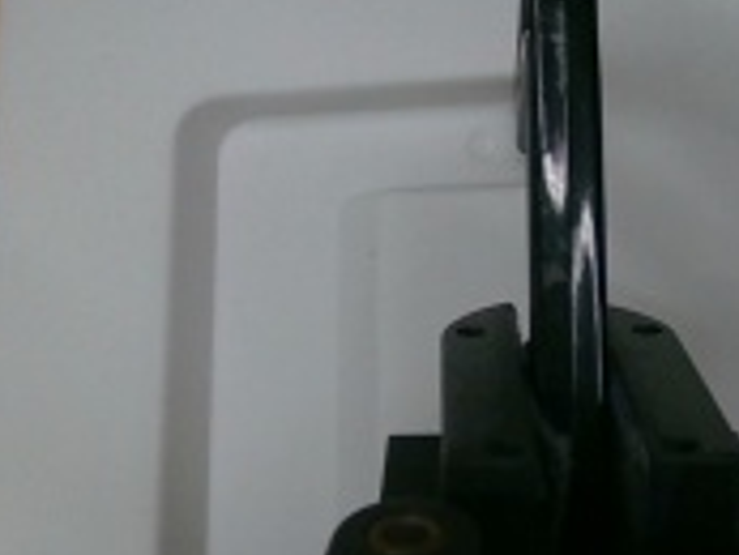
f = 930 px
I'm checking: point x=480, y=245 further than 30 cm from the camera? no
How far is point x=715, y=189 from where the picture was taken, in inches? 6.2 in
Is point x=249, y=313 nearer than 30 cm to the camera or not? yes
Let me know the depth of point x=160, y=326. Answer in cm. 17.2 cm
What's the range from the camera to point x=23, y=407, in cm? 17.6 cm
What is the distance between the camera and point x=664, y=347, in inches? 3.6 in
